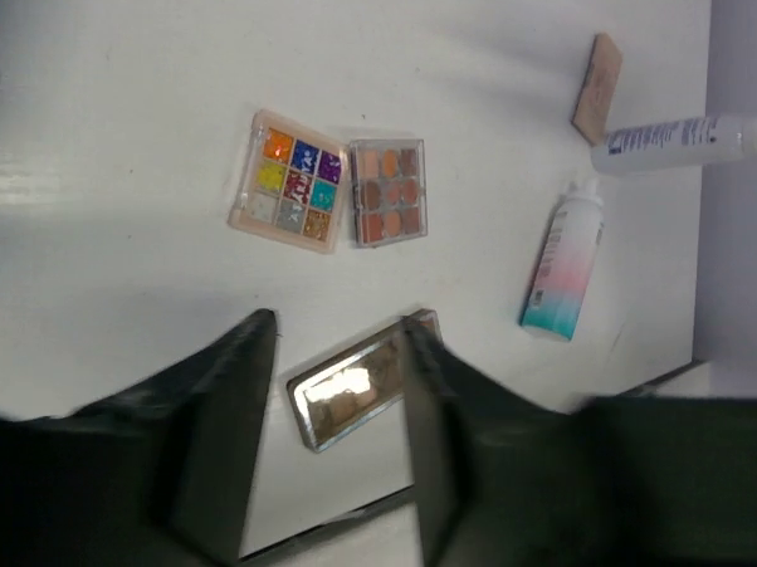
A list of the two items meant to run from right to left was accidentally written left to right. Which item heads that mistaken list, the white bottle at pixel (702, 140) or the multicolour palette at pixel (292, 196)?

the multicolour palette

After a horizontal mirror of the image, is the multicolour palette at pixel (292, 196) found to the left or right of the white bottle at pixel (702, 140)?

right

